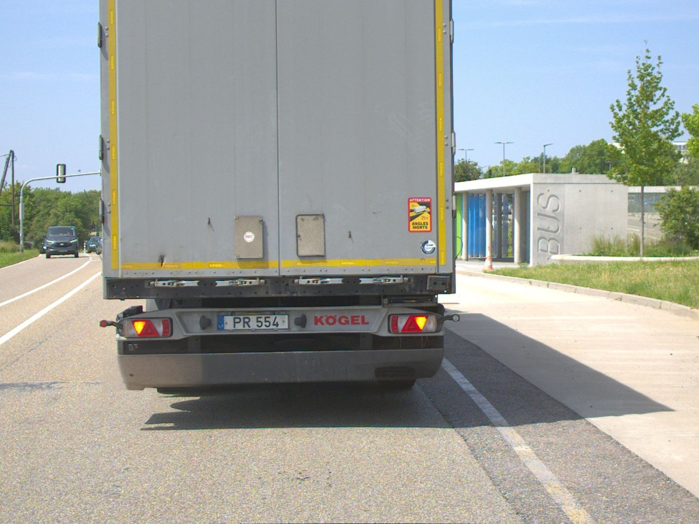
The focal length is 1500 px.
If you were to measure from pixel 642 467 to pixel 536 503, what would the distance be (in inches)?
57.3

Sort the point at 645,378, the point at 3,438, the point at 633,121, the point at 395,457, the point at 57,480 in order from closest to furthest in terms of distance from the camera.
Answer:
the point at 57,480 → the point at 395,457 → the point at 3,438 → the point at 645,378 → the point at 633,121

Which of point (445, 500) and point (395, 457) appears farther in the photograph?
point (395, 457)

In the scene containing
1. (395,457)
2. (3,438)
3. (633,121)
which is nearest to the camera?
(395,457)

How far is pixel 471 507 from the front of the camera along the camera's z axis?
26.7 ft

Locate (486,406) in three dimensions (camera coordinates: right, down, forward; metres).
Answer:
(1.15, 1.20, 12.52)

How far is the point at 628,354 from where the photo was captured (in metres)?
17.5

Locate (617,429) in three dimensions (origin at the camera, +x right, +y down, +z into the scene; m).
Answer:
(1.99, 1.24, 11.10)

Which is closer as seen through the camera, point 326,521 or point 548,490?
point 326,521

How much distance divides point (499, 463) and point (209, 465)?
188cm

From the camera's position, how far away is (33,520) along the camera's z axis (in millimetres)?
7785

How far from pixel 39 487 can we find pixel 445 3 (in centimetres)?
415

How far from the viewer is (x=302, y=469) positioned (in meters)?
9.37

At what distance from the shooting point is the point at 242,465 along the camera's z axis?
9.75 m

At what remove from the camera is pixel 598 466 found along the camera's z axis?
30.8ft

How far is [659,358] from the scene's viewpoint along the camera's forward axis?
1689cm

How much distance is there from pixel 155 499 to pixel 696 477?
3.23m

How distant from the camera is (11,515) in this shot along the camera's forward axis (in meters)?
7.90

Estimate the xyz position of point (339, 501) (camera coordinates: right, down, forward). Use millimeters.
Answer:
(-56, 1307, 8242)

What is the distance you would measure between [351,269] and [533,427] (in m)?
1.93

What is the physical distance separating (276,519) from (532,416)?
4.32 m

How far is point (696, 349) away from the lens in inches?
716

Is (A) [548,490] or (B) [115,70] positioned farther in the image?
(B) [115,70]
